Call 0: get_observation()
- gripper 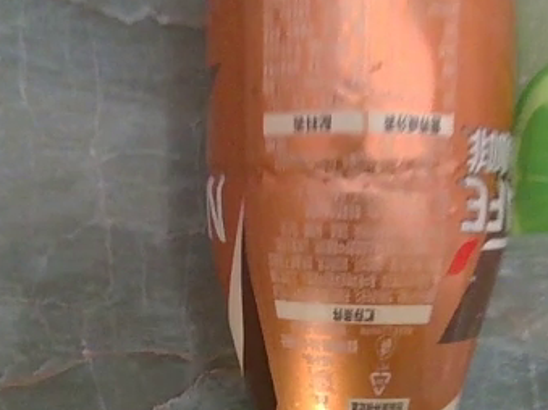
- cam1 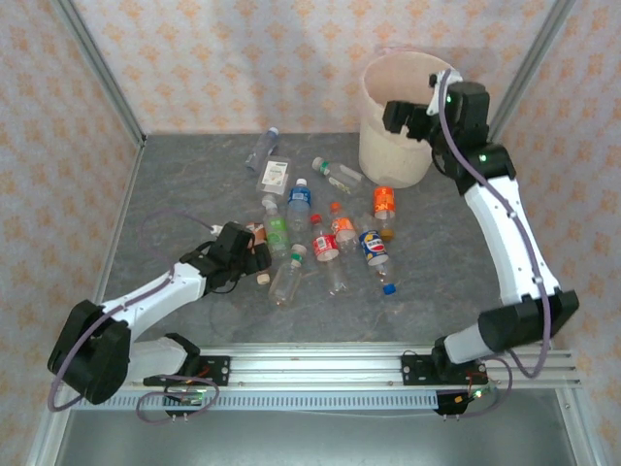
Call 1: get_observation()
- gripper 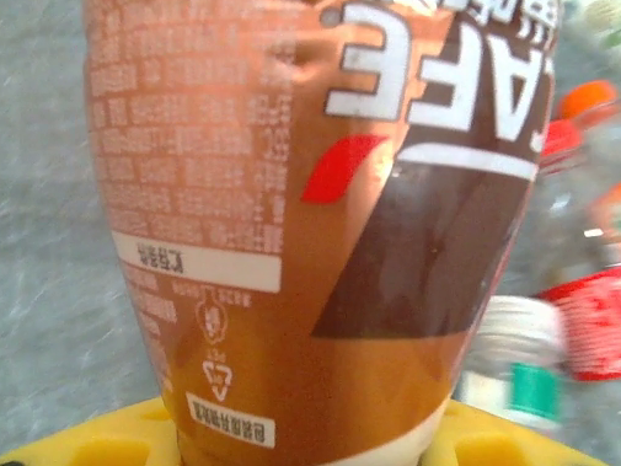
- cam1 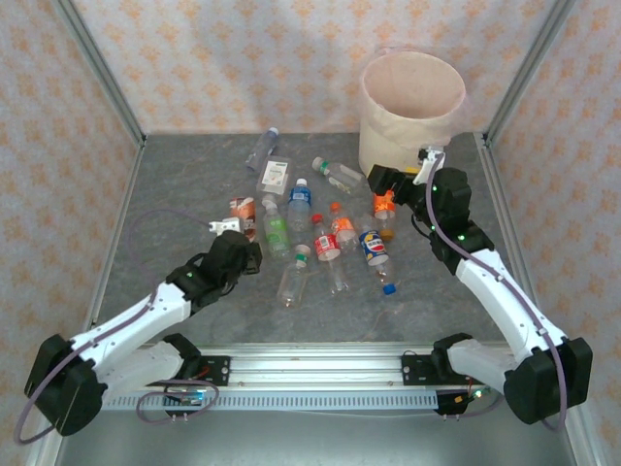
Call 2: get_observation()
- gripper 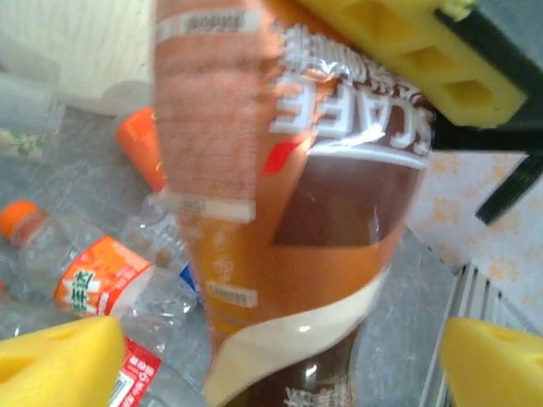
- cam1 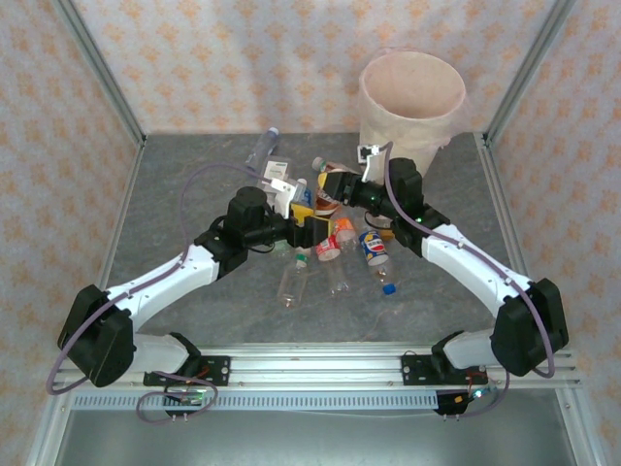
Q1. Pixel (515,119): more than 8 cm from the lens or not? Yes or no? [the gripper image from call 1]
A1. No

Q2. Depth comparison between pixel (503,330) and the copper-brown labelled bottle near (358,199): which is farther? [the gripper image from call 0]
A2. Pixel (503,330)

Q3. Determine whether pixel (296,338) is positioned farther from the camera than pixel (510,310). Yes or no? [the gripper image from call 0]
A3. No

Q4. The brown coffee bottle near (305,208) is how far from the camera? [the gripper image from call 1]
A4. 4.8 cm

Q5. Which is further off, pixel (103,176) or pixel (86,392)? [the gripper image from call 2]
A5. Pixel (103,176)

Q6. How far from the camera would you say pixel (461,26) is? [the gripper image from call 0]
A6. 10.2 cm

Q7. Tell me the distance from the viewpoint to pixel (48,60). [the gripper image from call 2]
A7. 34.6 cm

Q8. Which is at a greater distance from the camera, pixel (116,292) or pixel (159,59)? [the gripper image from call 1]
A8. Pixel (116,292)

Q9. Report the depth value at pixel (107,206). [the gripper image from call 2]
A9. 34.6 cm

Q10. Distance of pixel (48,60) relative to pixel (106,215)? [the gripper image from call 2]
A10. 16.0 cm

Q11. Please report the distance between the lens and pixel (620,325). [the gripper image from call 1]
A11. 21.5 cm

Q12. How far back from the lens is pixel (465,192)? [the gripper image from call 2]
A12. 62.3 cm

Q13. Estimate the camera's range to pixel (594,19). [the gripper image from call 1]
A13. 33.2 cm

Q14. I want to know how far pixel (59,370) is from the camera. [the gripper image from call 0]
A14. 13.5 cm

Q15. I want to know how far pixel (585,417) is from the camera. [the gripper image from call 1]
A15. 25.0 cm

